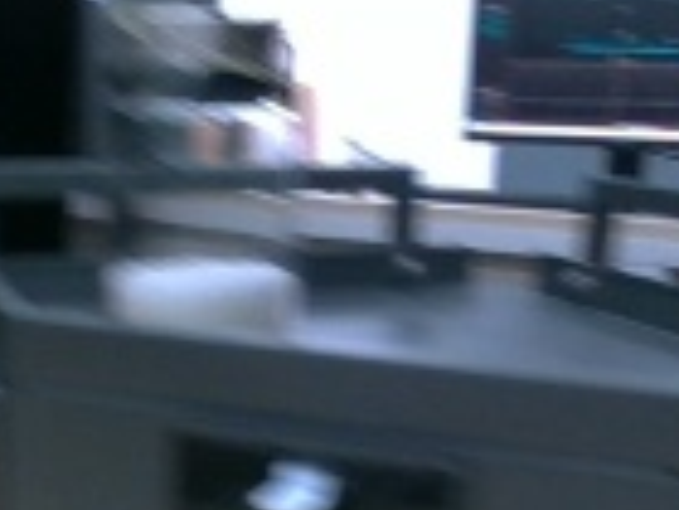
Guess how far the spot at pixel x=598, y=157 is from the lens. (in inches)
79.7 in.
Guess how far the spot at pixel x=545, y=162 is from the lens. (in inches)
82.5 in.
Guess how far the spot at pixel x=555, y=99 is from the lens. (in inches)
78.7 in.
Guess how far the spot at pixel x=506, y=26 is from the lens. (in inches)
79.7 in.
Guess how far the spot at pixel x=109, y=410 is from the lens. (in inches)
11.6 in.
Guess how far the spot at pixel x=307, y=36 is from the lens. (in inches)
139.9 in.
